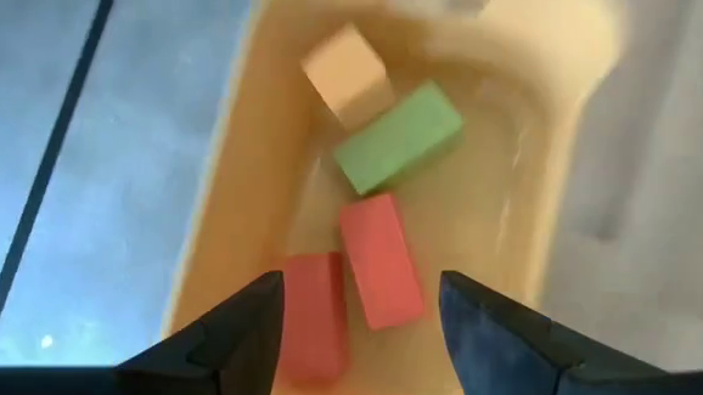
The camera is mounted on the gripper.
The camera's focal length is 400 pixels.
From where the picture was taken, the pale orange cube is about 16.9 centimetres away.
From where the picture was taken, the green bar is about 18.7 centimetres away.
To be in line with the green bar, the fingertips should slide 2.3 centimetres to the right.
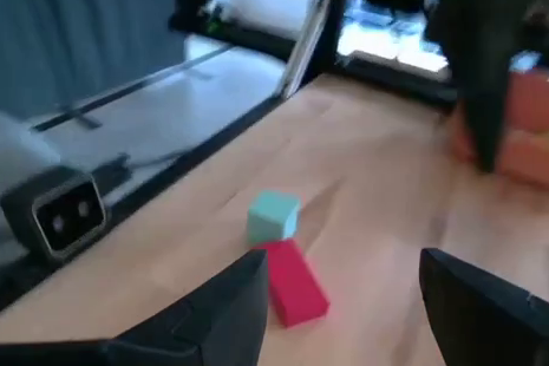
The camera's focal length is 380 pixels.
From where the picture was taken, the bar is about 24.9 centimetres away.
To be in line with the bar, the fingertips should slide 2.1 centimetres to the left.
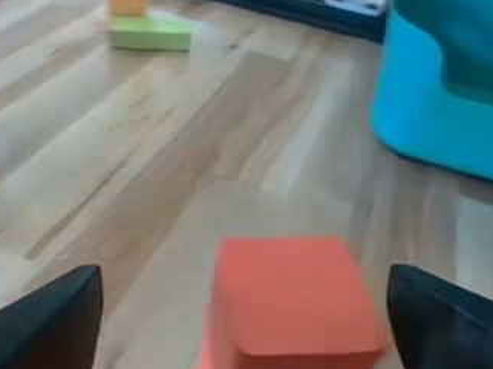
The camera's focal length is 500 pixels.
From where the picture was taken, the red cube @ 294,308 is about 9.6 centimetres away.
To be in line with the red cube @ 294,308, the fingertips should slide 0.7 centimetres to the right.
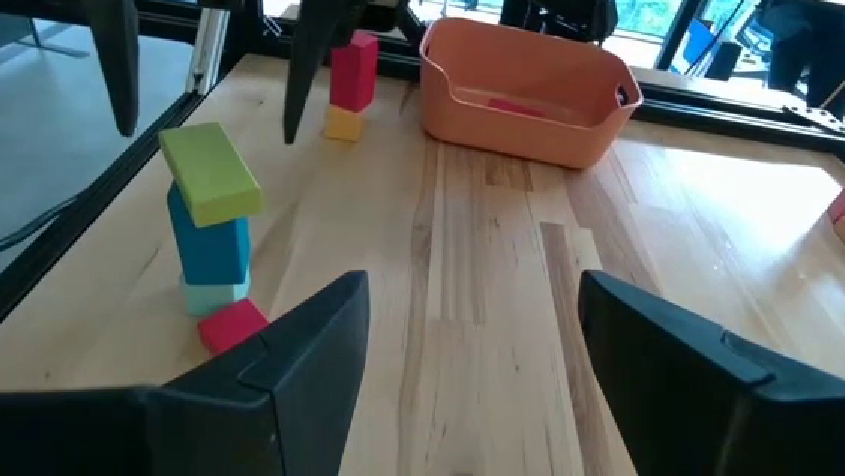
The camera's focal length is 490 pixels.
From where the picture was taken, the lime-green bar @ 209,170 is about 22.0 centimetres away.
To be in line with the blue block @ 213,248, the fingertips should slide 12.2 centimetres to the left.
